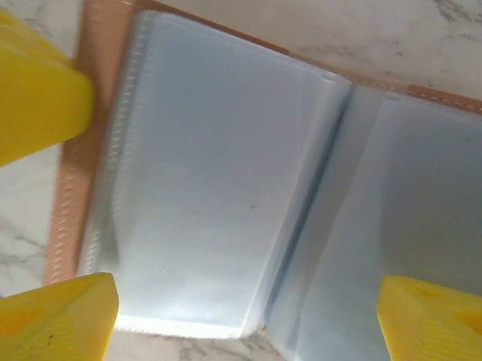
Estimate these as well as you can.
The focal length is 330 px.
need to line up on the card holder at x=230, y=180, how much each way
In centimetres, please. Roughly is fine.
left: 1cm, then up: 3cm
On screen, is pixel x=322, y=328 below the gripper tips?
yes
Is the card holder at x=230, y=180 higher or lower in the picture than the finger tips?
higher
